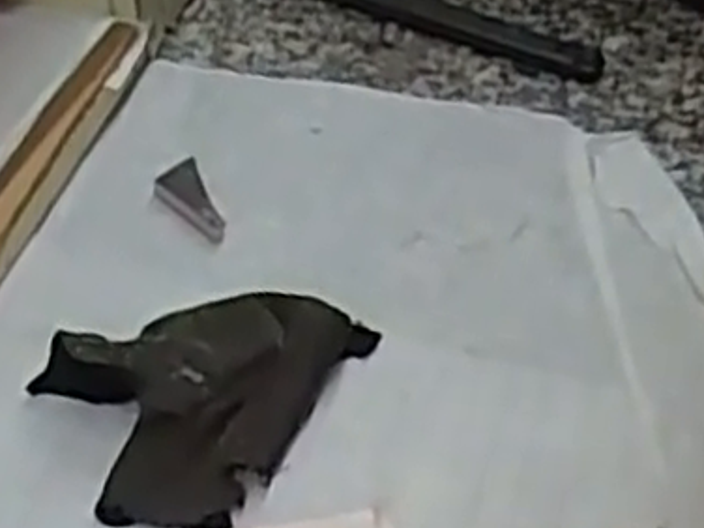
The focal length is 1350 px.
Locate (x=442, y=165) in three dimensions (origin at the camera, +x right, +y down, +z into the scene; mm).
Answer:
(31, -34, 467)

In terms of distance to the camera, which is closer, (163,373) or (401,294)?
(163,373)

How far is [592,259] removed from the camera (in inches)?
16.96

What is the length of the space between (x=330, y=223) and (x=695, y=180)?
131 mm

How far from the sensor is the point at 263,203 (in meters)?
0.449

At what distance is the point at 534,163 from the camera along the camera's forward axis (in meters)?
0.467

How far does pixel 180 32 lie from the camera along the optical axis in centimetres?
52.6

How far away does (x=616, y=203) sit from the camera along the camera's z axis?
456 millimetres

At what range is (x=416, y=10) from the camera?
1.742 feet

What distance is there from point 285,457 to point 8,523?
0.073m

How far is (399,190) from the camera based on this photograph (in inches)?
17.99

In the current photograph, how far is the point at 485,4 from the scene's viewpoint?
55.2cm

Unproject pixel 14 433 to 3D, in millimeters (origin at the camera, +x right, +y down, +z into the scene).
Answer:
(-92, 47, 378)

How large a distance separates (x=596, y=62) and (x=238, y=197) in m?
0.157

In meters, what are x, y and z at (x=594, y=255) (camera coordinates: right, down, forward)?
(0.078, -0.003, 0.433)

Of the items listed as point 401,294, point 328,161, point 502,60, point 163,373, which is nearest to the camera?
point 163,373

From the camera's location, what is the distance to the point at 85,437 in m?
0.377

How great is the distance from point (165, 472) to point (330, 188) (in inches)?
5.48

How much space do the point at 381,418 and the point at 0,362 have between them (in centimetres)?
11.2

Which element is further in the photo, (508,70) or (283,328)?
(508,70)

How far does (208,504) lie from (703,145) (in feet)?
0.776

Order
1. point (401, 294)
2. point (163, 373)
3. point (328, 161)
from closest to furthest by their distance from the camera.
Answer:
point (163, 373) → point (401, 294) → point (328, 161)

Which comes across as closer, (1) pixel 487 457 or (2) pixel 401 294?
(1) pixel 487 457
